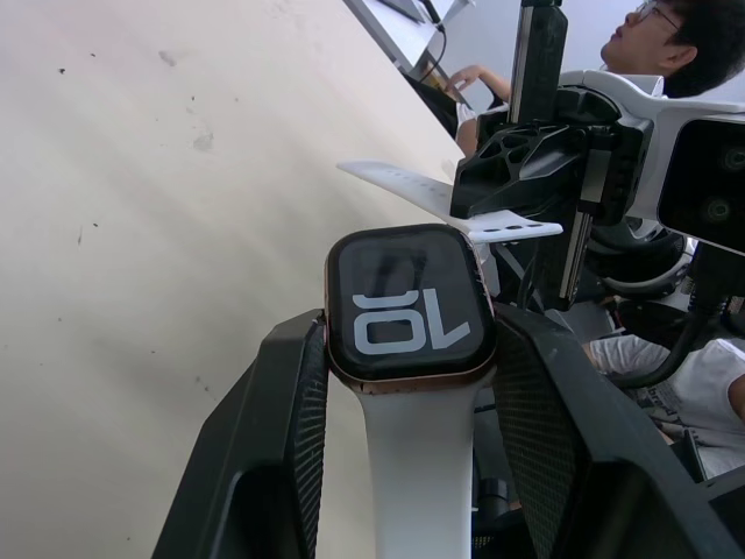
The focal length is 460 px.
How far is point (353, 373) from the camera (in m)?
0.087
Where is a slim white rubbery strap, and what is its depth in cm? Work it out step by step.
Position in the image: (420, 431)
Edges: (372, 481), (472, 470)
Size in the image = sqrt((472 - 372)^2 + (481 - 470)^2) = 101 px
Real size: about 2.1 cm
Depth = focal length * real size / size in the image = 460 * 2.1 / 101 = 9.6 cm
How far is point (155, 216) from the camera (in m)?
0.173
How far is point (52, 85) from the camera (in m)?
0.165
